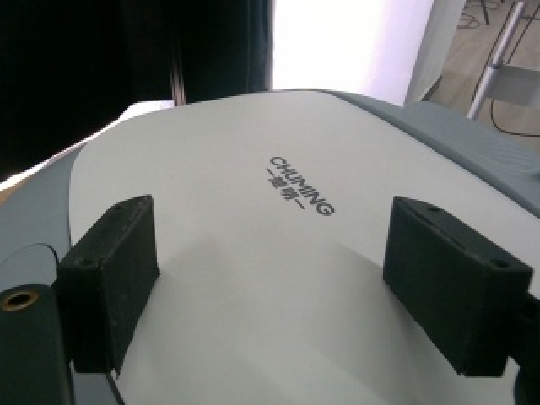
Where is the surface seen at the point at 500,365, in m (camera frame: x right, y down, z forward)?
(0.045, 0.032, 0.075)

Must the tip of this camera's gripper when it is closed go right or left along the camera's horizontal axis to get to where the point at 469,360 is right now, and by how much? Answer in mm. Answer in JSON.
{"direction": "right", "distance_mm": 40}

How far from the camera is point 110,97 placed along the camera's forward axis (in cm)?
142.0

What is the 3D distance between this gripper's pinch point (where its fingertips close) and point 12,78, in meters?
1.323

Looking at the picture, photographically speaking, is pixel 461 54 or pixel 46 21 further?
pixel 461 54

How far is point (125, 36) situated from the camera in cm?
136.3

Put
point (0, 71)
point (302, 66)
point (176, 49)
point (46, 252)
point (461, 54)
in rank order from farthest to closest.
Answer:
point (461, 54) > point (302, 66) > point (176, 49) > point (0, 71) > point (46, 252)

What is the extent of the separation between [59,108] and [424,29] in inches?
57.35

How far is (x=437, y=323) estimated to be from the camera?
8.3 cm

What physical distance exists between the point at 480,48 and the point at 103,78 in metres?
2.690

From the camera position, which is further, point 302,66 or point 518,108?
point 518,108

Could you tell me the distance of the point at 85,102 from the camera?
1332 mm

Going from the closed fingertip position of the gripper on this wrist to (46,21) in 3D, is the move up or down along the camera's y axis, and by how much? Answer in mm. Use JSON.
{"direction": "up", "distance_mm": 589}

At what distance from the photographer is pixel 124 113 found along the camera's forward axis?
150.5cm

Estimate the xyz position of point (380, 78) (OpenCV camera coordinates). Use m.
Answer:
(0.494, -0.560, 1.699)

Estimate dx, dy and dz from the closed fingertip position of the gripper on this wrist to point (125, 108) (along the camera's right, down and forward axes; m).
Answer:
(-0.612, -0.406, 1.392)

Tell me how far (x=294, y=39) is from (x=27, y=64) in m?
1.129

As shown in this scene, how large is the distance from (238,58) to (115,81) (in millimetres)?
501

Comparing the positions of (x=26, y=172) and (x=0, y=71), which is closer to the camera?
(x=0, y=71)

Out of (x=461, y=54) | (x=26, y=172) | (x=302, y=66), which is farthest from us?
(x=461, y=54)

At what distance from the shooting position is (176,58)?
1503 millimetres

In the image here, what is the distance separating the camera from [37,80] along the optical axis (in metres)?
1.149

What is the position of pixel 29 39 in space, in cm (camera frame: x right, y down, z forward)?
(-75.5, -51.2, 108.1)

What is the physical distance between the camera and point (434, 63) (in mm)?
1949

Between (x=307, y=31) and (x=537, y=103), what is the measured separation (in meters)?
0.980

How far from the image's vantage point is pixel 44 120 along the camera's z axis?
1.222 m

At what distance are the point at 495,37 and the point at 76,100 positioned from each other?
10.244ft
